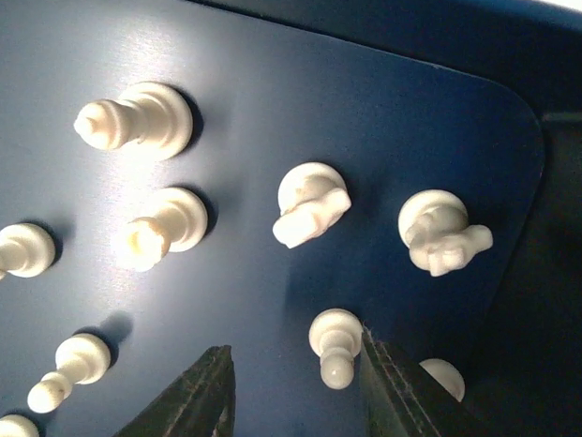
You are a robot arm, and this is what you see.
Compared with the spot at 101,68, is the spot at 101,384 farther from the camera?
yes
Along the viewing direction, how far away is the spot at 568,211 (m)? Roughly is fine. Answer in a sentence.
The distance from the camera to the spot at 568,211 is 0.09 m.
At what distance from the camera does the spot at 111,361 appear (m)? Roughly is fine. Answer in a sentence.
Seen from the camera, the spot at 111,361 lies at a depth of 0.13 m.
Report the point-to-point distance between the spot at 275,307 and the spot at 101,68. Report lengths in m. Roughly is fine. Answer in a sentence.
In the real scene, the spot at 275,307 and the spot at 101,68 are separated by 0.08 m, point to point.
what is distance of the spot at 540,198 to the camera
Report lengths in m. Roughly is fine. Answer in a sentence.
The camera is separated from the spot at 540,198 by 0.10 m.
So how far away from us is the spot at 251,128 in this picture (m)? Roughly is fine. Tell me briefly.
The spot at 251,128 sits 0.11 m from the camera.
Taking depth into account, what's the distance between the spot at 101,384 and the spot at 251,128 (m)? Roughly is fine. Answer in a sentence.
The distance of the spot at 101,384 from the spot at 251,128 is about 0.10 m.
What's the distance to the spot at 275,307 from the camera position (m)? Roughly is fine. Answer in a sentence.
The spot at 275,307 lies at roughly 0.12 m from the camera.
